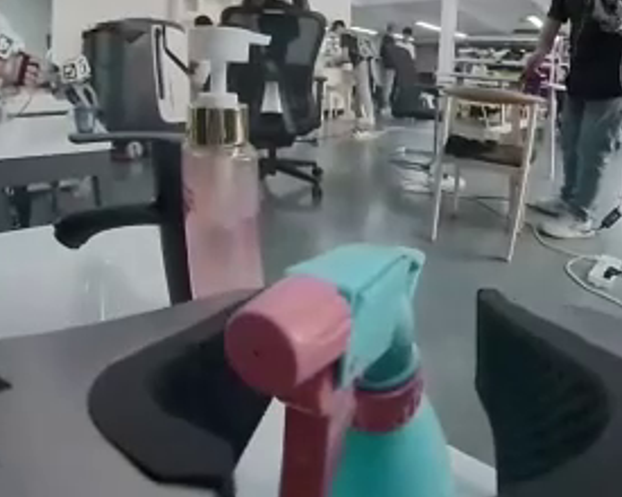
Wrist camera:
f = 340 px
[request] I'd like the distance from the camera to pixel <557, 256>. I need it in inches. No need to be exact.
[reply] Approximately 54 in.
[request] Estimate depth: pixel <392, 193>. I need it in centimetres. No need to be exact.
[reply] 222 cm or so.
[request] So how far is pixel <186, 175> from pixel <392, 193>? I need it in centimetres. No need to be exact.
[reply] roughly 210 cm
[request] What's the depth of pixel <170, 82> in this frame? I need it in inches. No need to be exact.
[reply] Its depth is about 103 in.
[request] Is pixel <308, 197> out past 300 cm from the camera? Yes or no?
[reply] no
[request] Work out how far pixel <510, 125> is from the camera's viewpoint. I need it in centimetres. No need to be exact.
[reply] Looks like 150 cm.
